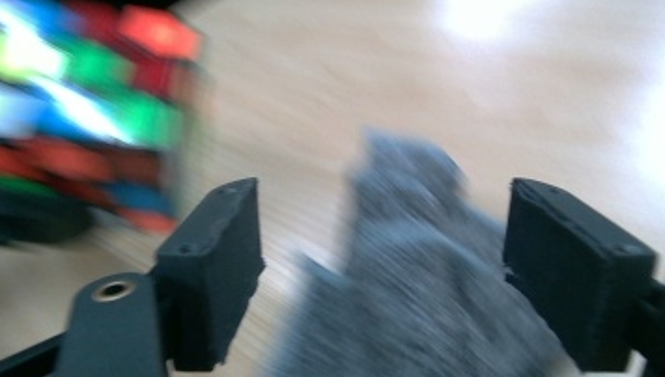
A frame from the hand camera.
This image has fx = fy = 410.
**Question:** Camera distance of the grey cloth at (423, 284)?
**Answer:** 176mm.

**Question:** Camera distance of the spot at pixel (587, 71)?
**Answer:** 276mm.

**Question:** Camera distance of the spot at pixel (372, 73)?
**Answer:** 339mm.

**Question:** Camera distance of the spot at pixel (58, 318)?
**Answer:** 237mm.

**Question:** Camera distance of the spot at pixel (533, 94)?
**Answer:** 273mm.

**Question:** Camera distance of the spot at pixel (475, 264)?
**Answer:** 179mm.

